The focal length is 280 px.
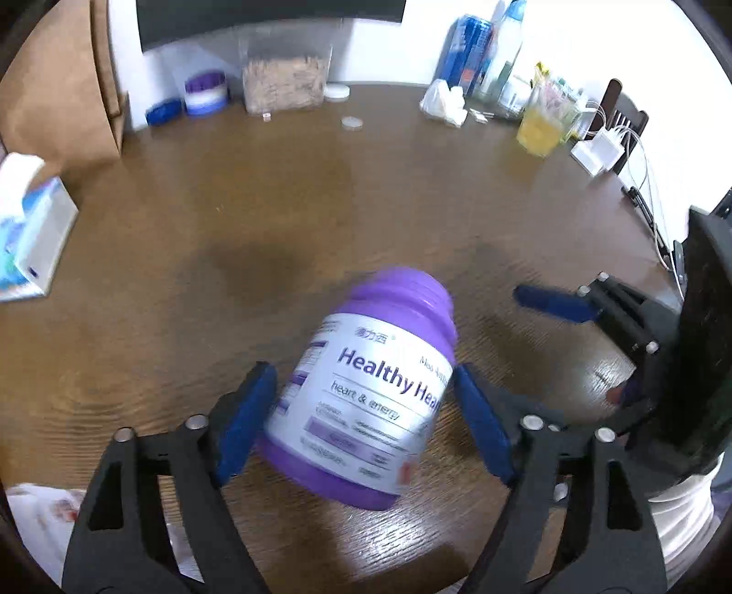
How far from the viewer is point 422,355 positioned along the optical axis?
9.9cm

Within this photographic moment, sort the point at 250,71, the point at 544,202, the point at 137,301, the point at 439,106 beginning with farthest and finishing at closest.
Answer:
the point at 439,106
the point at 544,202
the point at 250,71
the point at 137,301

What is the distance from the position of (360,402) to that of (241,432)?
4.1cm

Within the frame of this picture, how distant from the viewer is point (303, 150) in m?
0.24

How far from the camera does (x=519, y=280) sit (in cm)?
20.6

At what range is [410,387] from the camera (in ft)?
0.30

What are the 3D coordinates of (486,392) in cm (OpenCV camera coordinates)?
(4.3, 3.6, 8.9)

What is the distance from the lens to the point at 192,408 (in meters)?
0.12

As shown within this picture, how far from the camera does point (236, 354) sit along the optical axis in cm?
14.5

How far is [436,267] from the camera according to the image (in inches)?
7.73

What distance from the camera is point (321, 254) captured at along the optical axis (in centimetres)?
18.7

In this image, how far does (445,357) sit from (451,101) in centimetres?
34.2

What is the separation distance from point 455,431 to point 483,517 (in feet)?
0.20

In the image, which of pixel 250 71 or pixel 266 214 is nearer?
pixel 266 214

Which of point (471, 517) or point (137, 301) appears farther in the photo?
point (137, 301)

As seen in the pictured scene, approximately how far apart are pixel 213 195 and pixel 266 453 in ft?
0.65

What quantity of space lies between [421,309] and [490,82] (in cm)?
51.9

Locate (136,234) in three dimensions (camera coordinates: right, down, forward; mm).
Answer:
(-185, -46, 170)

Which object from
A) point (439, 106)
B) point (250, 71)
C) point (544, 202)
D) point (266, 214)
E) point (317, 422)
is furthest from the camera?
point (439, 106)

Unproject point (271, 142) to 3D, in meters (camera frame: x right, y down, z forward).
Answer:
(-0.092, -0.148, 0.243)

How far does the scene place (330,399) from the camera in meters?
0.09

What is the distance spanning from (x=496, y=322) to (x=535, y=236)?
0.12 meters

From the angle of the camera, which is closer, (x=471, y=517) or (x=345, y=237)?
(x=471, y=517)
